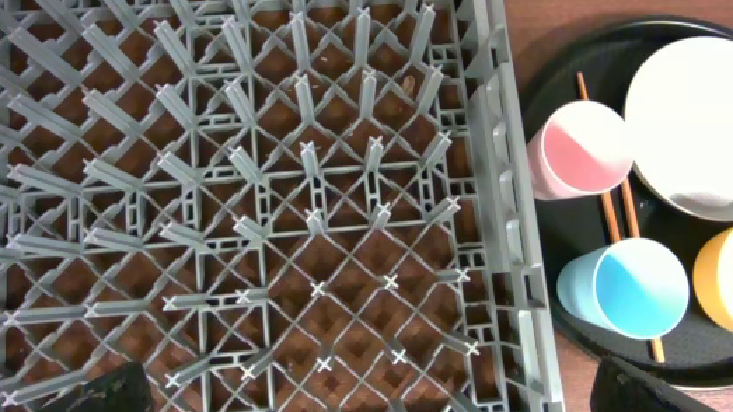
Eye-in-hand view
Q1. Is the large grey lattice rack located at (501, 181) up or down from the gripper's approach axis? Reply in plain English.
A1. For pointing at the large grey lattice rack located at (501, 181), the required vertical shift in gripper coordinates is down.

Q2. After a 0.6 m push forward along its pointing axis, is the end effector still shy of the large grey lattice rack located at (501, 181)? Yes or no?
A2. No.

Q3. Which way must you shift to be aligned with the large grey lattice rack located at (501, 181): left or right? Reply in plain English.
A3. To bring the tool in line with the large grey lattice rack located at (501, 181), nudge it right.

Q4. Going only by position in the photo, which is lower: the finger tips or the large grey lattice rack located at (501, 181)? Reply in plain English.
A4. In the photo, the finger tips appear lower than the large grey lattice rack located at (501, 181).

